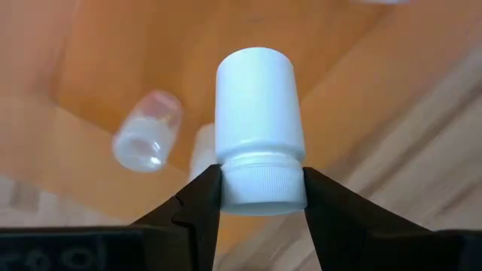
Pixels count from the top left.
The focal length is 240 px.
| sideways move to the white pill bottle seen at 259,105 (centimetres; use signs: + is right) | -0.3 |
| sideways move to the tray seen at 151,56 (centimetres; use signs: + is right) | -8.3 |
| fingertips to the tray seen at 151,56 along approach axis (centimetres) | 10.4 |
